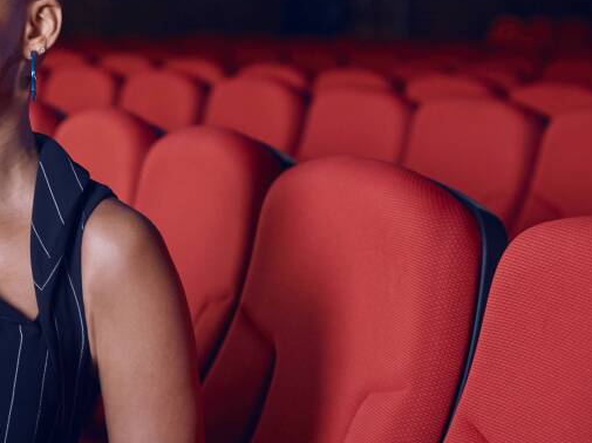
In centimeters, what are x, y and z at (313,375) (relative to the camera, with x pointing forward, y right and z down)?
(183, 2, 19)

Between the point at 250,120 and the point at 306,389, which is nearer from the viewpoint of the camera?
the point at 306,389

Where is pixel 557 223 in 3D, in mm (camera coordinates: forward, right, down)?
(1511, 268, 1)

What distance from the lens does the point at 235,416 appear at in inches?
77.9

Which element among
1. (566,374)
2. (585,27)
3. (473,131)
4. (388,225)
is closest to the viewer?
(566,374)

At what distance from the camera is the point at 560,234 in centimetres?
148

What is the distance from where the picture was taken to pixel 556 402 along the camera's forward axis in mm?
1397

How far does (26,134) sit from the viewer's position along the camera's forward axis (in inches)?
71.5

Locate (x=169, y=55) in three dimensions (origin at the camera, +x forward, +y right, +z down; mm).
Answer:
(8253, -731, -961)

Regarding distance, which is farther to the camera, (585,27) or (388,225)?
(585,27)

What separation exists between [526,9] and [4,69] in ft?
62.0

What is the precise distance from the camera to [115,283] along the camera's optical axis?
5.41ft

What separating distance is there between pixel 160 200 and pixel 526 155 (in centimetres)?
109

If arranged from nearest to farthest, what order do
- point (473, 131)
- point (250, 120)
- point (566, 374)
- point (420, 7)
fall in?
point (566, 374), point (473, 131), point (250, 120), point (420, 7)

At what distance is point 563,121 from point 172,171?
1112 millimetres

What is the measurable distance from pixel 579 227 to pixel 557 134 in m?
1.73

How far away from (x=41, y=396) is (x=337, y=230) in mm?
449

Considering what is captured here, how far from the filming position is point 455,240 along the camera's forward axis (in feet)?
5.54

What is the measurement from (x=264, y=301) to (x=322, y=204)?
0.59 ft

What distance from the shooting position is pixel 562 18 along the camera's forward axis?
19766 millimetres

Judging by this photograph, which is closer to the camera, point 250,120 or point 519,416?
point 519,416

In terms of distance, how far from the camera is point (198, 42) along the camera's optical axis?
11.1 meters

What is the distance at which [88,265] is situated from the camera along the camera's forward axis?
5.49 feet
